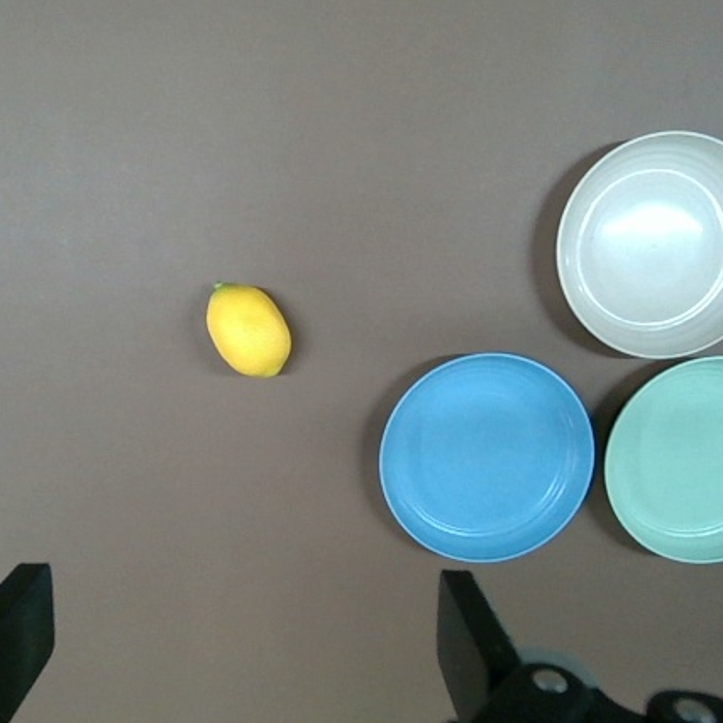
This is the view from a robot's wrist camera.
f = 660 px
Question: Which one could be packed into the other's tight-fitting case, the yellow lemon or the blue plate at pixel column 488, row 447?
1. the blue plate 2. the yellow lemon
Answer: 2.

Question: Held at the same distance in front of a wrist camera, which would block less of the view, the yellow lemon or the blue plate at pixel column 488, row 447?
1. the blue plate 2. the yellow lemon
Answer: 2.

Question: Which side, left or right, should the arm veer to deliberately nudge the yellow lemon?
1. right 2. left
Answer: 2.

